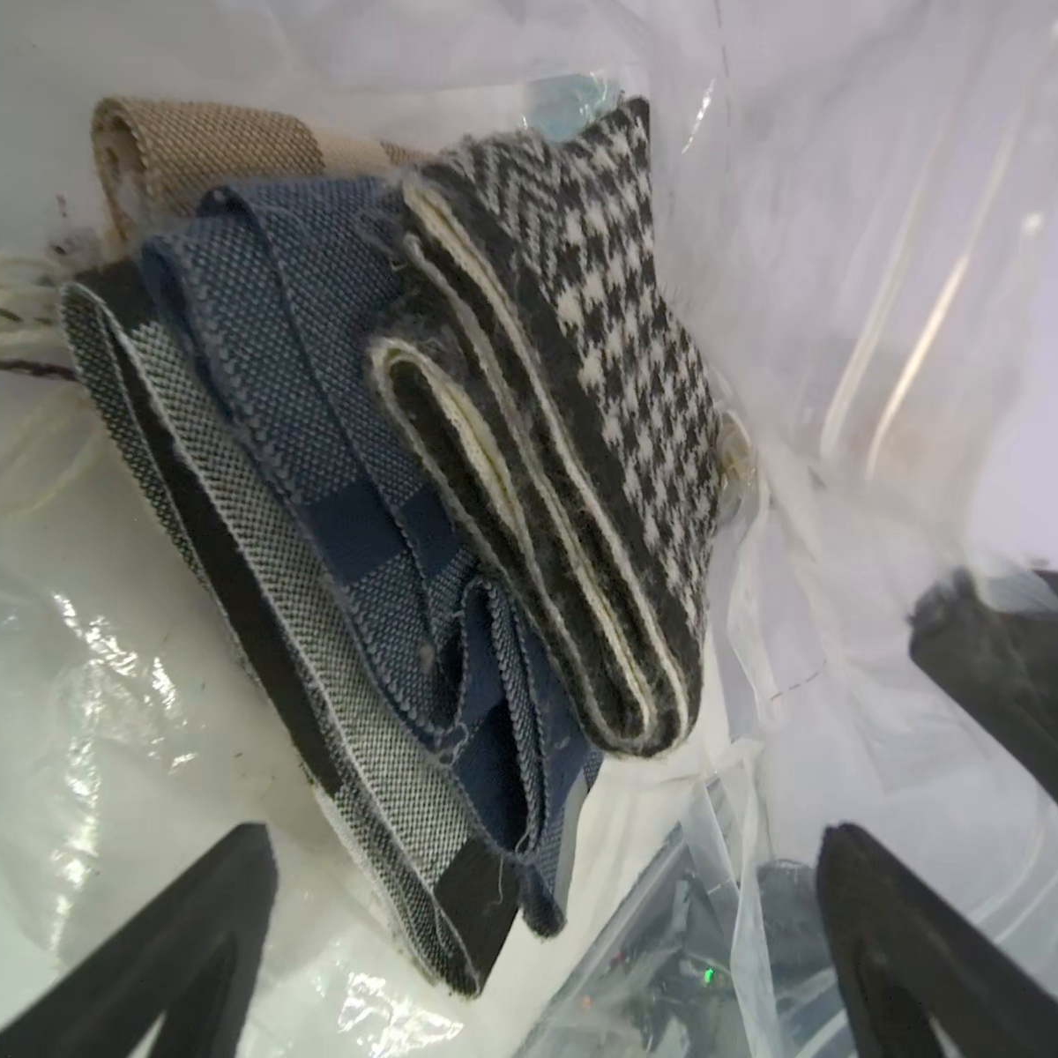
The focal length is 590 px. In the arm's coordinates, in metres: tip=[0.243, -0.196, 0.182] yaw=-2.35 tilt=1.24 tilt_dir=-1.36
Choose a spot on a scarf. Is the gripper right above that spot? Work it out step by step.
Scarf: at (601, 394)
Where the gripper would land: (83, 839)
Offset right in the image ~ 0.053 m
Offset up in the image ~ 0.124 m
Image right, in the arm's axes = (cos(yaw), sin(yaw)) = (cos(-2.35), sin(-2.35)) = (-0.703, -0.711)
Image up, in the arm's axes = (-sin(yaw), cos(yaw)) = (0.711, -0.703)
Move = offset right * image right + offset up * image up = 0.053 * (-0.703, -0.711) + 0.124 * (0.711, -0.703) = (0.051, -0.125) m
Target = tip + move = (0.243, -0.196) + (0.051, -0.125) = (0.294, -0.321) m
Distance to move = sqrt(0.051**2 + (-0.125)**2) = 0.135 m
Lined up (within 0.02 m)? 0.135 >= 0.02, so no
